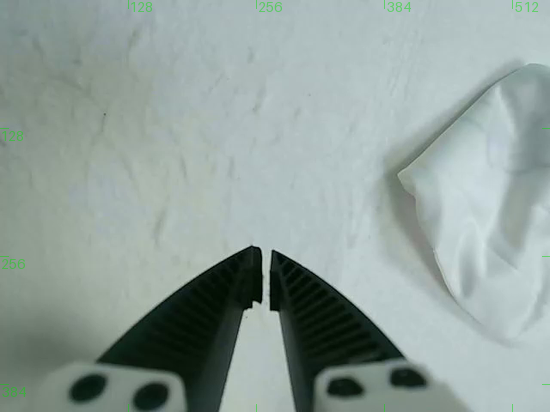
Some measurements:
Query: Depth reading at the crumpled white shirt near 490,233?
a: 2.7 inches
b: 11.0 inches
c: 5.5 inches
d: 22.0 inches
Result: b: 11.0 inches
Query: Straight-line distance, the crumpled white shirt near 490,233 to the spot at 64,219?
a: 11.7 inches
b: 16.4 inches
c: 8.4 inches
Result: a: 11.7 inches
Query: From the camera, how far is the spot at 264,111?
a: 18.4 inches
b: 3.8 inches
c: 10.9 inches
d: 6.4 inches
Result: c: 10.9 inches
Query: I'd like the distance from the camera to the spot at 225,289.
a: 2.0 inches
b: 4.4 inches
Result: b: 4.4 inches
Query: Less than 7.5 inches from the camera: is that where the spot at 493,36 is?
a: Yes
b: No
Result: b: No
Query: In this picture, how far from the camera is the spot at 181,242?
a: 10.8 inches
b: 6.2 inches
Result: a: 10.8 inches
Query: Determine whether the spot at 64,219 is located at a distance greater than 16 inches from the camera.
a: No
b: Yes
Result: a: No
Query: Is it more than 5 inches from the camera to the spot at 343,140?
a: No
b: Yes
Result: b: Yes
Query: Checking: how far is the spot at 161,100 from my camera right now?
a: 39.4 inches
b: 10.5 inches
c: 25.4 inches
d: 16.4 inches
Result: b: 10.5 inches
